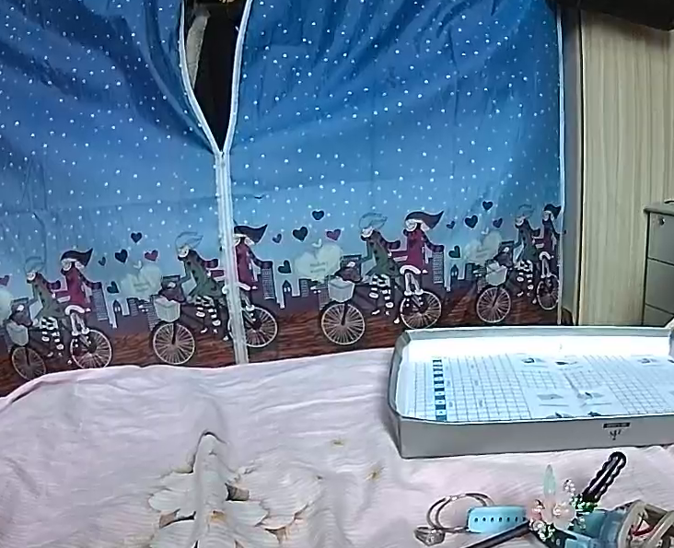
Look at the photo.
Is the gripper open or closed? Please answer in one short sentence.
No gripper can be clearly identified in the image, so its state cannot be determined.
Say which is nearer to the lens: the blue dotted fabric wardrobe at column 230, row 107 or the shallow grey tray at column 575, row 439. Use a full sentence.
In the depth comparison of the blue dotted fabric wardrobe at column 230, row 107 and the shallow grey tray at column 575, row 439, the closer one is the shallow grey tray.
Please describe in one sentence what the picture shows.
The picture shows a pale pink, floral-patterned cloth surface holding a shallow grey tray and a cluster of small items, with a blue fabric cover decorated with cyclists and hearts behind it.
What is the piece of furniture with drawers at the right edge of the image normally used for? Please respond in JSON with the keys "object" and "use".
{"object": "drawer unit", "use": "storing belongings"}
